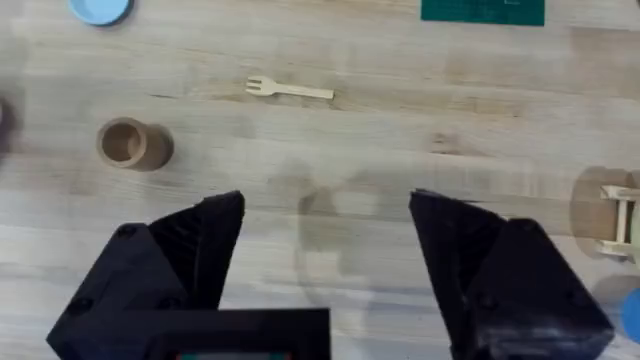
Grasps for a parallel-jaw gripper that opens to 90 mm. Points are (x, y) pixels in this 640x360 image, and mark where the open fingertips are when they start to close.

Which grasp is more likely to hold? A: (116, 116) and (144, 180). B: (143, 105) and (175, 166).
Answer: A

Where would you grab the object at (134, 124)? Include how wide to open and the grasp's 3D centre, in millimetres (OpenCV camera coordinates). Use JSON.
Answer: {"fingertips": [[125, 177], [144, 114]], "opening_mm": 79, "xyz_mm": [-227, -35, 439]}

